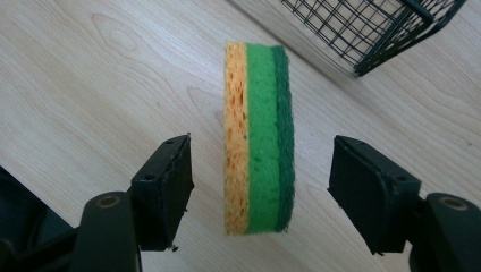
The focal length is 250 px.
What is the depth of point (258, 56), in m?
0.098
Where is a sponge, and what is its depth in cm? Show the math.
Position in the image: (258, 112)
Edges: (259, 44), (259, 231)
Span in the image = 231 - 44 = 187 px
Physical span ≈ 7.4 cm
Distance from the camera = focal length · physical span / span in the image = 250 · 7.4 / 187 = 9.9 cm
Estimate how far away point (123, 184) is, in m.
0.185
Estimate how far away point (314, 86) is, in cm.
19.3
